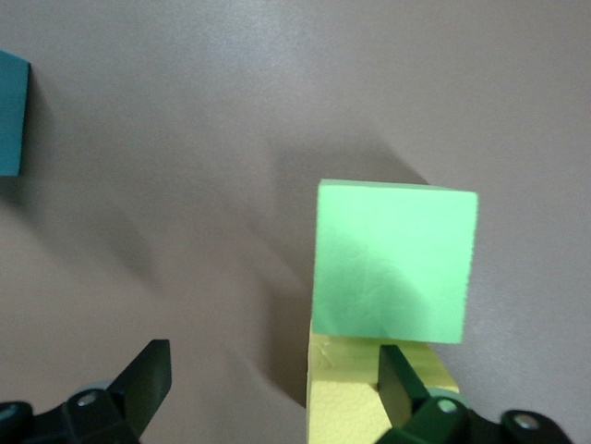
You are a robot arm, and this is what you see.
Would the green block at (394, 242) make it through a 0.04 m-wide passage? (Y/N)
N
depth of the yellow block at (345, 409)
approximately 0.140 m
